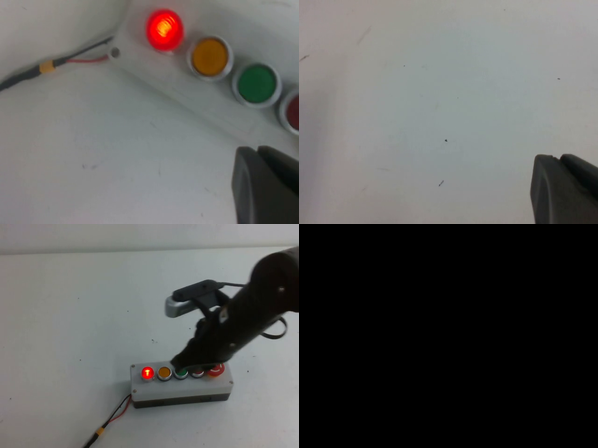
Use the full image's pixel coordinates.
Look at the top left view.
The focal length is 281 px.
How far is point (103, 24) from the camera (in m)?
0.286
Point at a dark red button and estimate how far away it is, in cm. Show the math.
Location: (292, 112)
Edge pixels: (292, 99), (292, 127)
Apparent size = 127 - 99 = 28 px
Real size ≈ 1.8 cm
Distance from the camera = focal length × real size / apparent size = 281 × 1.8 / 28 = 18.1 cm
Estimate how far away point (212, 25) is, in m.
0.204
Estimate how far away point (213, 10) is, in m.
0.204
